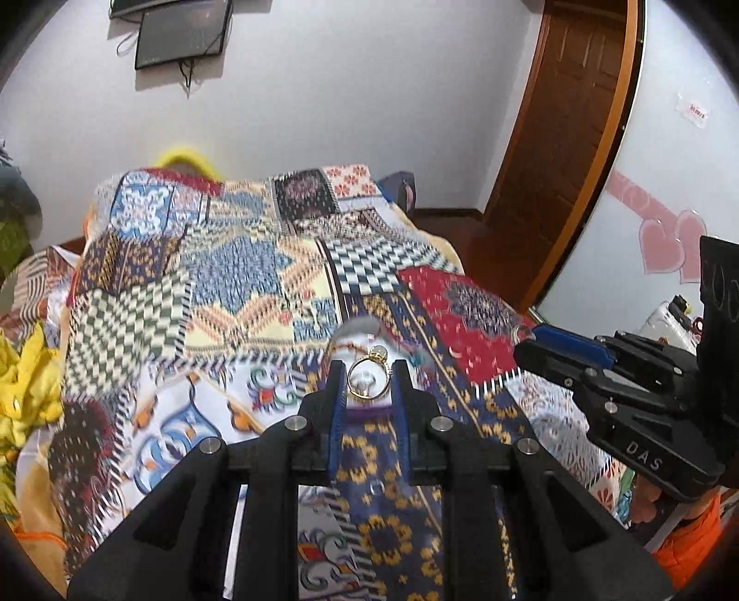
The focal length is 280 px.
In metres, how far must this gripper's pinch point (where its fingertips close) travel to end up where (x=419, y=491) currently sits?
0.13

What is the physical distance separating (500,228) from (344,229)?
1.75 metres

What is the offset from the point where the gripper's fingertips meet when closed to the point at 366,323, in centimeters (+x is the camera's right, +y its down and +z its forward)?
(-0.4, -1.1, 14.1)

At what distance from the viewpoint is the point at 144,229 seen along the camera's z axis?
0.40 m

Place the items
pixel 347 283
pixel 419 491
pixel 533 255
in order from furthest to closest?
pixel 533 255
pixel 347 283
pixel 419 491

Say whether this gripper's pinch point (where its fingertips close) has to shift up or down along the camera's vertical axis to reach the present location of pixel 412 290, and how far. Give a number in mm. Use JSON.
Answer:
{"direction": "up", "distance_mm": 45}

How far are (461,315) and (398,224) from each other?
1.221ft

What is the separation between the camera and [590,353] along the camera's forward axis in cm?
13.3

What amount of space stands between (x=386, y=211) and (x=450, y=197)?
4.820ft

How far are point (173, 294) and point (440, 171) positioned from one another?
1829 mm

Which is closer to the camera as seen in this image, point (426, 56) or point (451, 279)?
point (451, 279)

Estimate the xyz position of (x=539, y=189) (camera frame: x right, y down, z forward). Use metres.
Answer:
(1.133, -0.726, 1.563)

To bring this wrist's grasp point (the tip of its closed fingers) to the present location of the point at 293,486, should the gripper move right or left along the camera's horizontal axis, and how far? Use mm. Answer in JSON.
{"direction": "left", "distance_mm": 19}

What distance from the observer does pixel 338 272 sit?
0.35 m

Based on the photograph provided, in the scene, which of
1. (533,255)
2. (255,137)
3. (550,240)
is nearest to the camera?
(255,137)

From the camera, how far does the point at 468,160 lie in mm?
1767

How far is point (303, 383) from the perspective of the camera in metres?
0.25

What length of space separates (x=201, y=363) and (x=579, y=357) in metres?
0.29

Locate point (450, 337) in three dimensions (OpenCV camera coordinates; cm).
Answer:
(8.7, 4.4, 30.3)

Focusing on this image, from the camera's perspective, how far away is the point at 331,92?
109.9cm

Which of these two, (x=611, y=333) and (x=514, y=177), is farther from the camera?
(x=514, y=177)

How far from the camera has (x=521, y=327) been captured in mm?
339

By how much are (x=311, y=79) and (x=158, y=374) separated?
1.36m

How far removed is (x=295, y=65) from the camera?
3.051 ft

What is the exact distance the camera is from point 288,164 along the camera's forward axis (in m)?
1.28

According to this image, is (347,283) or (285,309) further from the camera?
(347,283)

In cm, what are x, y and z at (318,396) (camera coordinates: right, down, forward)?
(-1.8, 3.5, 9.4)
